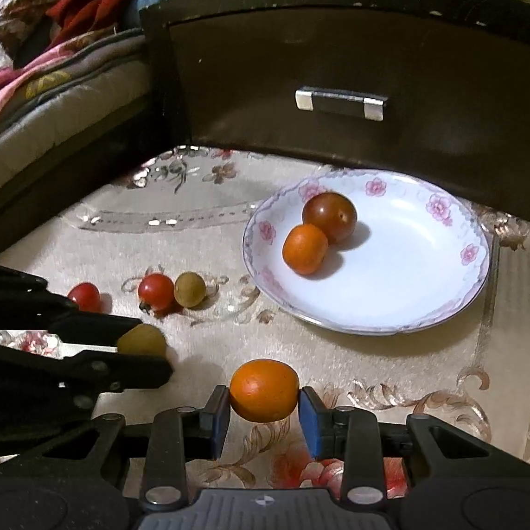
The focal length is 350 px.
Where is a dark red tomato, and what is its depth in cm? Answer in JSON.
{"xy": [155, 290], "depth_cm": 24.4}
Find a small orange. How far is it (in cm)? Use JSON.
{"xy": [264, 389], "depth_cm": 13.2}
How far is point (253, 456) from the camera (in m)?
0.18
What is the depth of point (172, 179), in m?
0.39
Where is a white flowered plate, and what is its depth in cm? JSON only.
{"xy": [413, 263], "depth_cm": 24.1}
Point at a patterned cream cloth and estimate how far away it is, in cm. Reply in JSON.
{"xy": [521, 370], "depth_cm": 17.7}
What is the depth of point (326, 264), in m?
0.25
